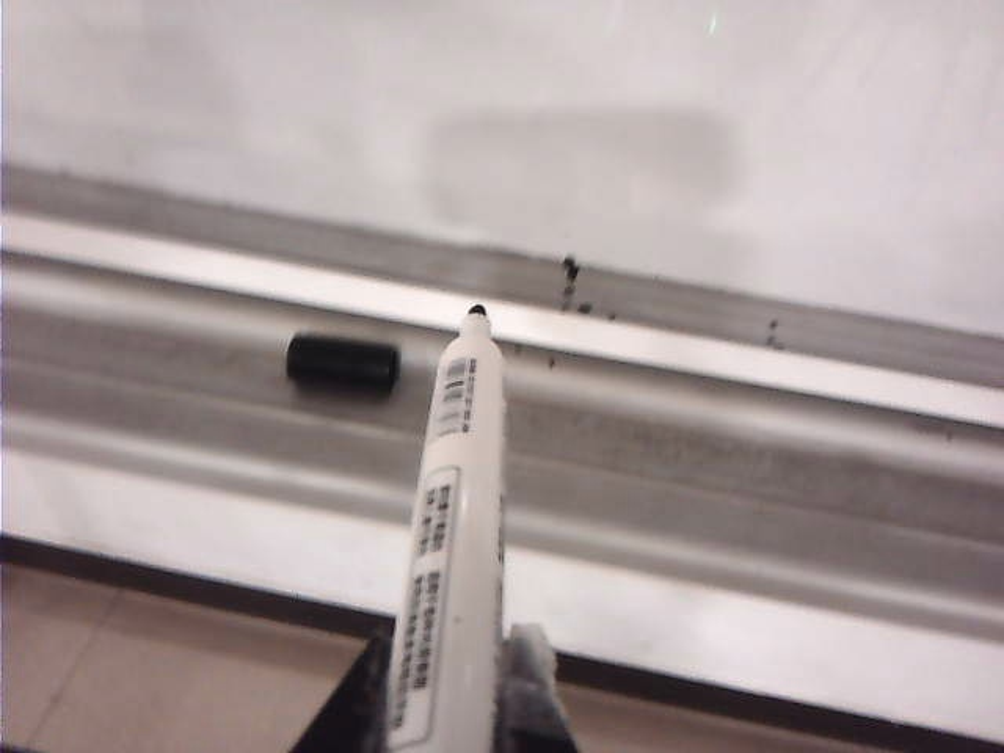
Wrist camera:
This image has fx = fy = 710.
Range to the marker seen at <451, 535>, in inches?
4.1 inches
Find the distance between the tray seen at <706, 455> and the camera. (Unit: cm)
21.5 centimetres
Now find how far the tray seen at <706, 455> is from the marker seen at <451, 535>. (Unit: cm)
13.0 centimetres
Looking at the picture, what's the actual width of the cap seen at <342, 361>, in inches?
0.7 inches
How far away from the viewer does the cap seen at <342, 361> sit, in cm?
21.7 centimetres
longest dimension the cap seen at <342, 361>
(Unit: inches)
1.3 inches
